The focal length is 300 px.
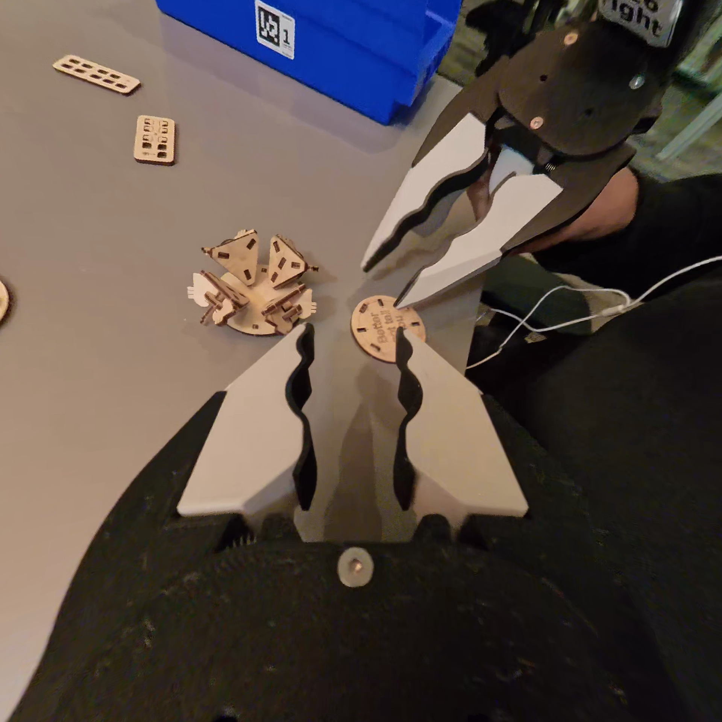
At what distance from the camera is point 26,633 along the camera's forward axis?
0.106m

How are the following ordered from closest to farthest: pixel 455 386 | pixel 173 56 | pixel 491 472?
pixel 491 472 < pixel 455 386 < pixel 173 56

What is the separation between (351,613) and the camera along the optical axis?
45 millimetres

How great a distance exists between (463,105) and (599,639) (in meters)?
0.224

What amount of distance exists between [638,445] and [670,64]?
0.578 ft

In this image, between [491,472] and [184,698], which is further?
[491,472]

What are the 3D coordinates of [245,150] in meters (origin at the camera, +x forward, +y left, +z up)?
(0.253, 0.097, 0.176)

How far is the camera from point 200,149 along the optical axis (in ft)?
0.786

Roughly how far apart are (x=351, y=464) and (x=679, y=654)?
0.134 meters

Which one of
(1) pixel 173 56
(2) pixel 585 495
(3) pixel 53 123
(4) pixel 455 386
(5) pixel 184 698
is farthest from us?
(1) pixel 173 56

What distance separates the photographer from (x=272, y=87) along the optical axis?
306mm

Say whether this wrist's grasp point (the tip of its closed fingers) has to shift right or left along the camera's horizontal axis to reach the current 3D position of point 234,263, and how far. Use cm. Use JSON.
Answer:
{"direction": "left", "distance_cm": 7.1}

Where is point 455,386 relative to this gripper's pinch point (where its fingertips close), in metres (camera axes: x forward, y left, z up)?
(-0.056, -0.030, -0.022)

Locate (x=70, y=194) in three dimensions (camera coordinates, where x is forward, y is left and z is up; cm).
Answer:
(19.0, 18.3, 10.4)

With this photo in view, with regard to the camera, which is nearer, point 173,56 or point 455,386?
point 455,386

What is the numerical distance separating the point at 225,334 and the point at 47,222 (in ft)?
0.407

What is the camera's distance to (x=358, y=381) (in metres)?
0.185

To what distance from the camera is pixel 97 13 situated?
0.934 feet

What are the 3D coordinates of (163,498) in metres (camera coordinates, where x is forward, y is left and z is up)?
(0.064, 0.042, -0.029)

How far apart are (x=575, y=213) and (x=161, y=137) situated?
286 millimetres

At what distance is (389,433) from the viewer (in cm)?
17.5

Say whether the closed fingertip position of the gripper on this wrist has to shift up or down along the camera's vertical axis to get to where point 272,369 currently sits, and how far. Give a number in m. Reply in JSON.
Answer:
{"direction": "down", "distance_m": 0.017}

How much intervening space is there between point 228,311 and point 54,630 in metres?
0.129

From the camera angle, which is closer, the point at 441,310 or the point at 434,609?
the point at 434,609

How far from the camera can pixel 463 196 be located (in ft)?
1.008

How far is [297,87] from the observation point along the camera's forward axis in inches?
12.60

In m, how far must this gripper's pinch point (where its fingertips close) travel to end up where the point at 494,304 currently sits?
0.260
